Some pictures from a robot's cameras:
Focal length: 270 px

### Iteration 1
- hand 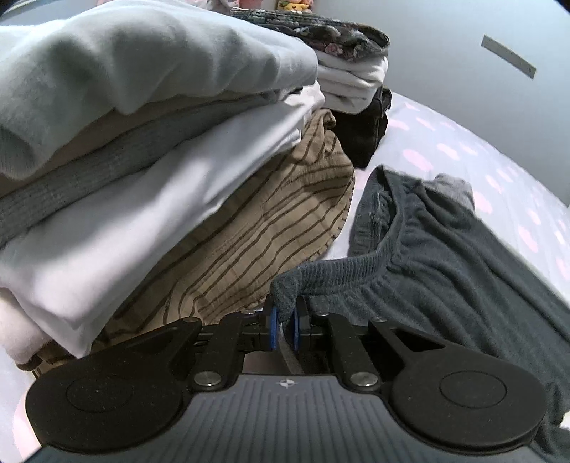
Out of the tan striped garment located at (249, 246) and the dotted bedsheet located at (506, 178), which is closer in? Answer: the tan striped garment
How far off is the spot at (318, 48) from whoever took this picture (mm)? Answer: 264 millimetres
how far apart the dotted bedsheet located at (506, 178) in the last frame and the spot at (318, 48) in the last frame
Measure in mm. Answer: 713 millimetres
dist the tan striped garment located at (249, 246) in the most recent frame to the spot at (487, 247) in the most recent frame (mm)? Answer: 335 millimetres

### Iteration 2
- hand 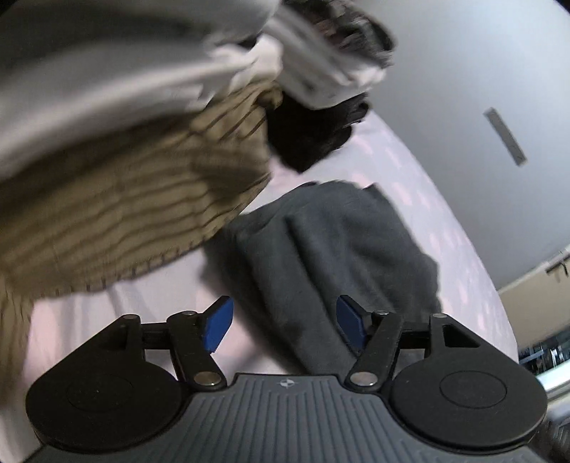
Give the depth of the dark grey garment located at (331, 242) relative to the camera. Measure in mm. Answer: 221 millimetres
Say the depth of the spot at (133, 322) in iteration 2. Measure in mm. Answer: 84 millimetres

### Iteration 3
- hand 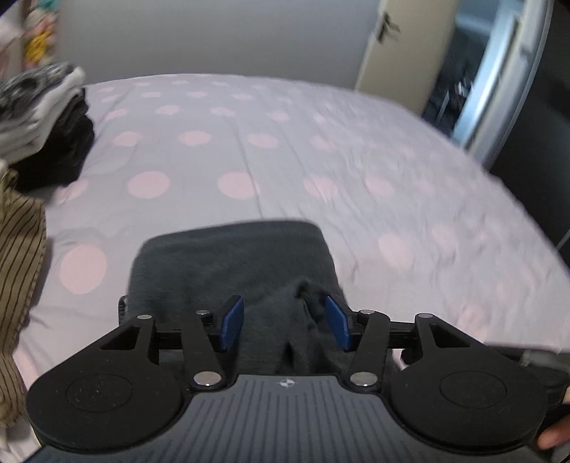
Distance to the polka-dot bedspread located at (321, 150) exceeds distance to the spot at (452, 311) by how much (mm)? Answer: 258 millimetres
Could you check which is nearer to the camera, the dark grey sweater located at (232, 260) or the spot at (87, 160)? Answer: the dark grey sweater located at (232, 260)
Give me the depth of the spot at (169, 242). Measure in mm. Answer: 232 millimetres
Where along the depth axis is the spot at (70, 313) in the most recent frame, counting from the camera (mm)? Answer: 219 millimetres
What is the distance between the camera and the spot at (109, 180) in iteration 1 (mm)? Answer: 85 millimetres
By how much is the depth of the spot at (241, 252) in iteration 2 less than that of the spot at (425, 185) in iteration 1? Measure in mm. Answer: 154 millimetres
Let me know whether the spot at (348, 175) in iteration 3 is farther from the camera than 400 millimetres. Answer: yes
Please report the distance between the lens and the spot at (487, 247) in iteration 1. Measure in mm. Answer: 304 millimetres
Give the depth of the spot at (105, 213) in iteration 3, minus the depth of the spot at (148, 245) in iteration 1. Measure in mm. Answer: 245 millimetres
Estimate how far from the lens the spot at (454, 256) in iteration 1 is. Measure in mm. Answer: 282 millimetres
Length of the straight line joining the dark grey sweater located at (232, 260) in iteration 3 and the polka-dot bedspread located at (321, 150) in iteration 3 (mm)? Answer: 451 millimetres
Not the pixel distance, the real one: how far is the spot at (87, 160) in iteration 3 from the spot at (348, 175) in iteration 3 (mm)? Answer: 544 millimetres
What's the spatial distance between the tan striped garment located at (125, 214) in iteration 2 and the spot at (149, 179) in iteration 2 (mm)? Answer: 24 millimetres
